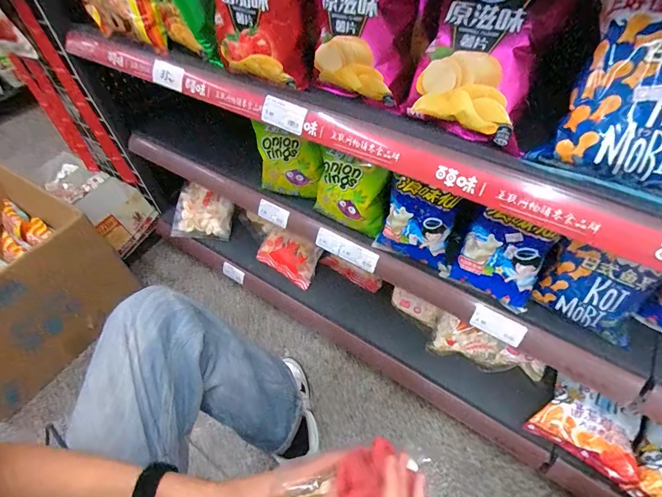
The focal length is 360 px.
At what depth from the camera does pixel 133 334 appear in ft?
1.643

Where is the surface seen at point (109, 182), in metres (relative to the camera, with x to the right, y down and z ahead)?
(-0.785, -0.234, 1.259)

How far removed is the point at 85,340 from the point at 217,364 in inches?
25.60

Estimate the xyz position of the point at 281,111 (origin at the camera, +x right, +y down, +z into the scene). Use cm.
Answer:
(-7.6, -21.1, 54.7)

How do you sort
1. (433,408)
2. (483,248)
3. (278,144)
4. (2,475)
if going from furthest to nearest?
(433,408) > (278,144) > (483,248) > (2,475)

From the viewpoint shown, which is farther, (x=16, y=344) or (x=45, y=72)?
(x=45, y=72)

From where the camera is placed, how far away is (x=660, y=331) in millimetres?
532

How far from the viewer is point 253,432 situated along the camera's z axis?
65.3 cm

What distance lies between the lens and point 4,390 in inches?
35.97

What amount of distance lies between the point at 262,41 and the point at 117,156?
0.876 meters

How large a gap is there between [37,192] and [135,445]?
104.8cm

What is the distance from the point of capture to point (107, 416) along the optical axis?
44.9 cm

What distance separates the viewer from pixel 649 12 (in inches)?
11.97

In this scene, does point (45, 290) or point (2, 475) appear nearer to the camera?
point (2, 475)

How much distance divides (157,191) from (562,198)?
122.2 cm

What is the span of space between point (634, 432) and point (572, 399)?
0.358 feet

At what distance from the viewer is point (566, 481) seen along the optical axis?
71.0cm

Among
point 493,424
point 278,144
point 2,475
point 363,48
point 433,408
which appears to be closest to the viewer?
point 2,475

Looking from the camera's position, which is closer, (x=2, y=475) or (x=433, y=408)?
(x=2, y=475)

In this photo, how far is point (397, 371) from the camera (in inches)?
34.40

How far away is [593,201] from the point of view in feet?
1.233

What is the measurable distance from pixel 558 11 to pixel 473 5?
0.081 meters

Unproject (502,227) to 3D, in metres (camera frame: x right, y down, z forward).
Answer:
(0.241, -0.029, 0.501)
